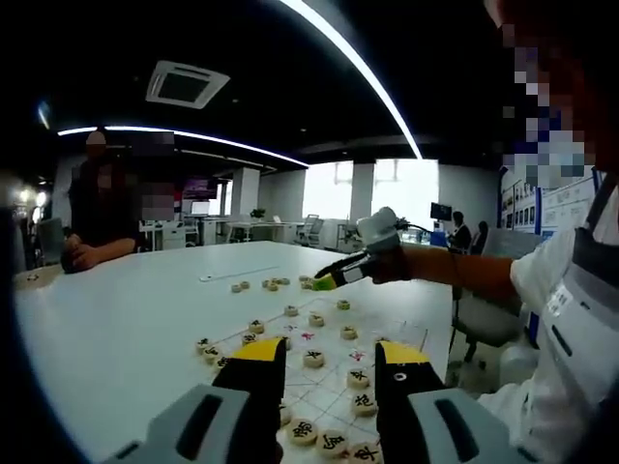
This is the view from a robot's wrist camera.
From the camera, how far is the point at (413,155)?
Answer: ~4.16 meters
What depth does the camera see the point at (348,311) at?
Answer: ~0.40 meters
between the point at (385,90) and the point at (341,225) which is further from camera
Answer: the point at (341,225)
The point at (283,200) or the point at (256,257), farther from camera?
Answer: the point at (283,200)
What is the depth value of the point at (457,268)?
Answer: ~0.34 meters
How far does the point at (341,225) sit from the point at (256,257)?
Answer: ~4.37 meters
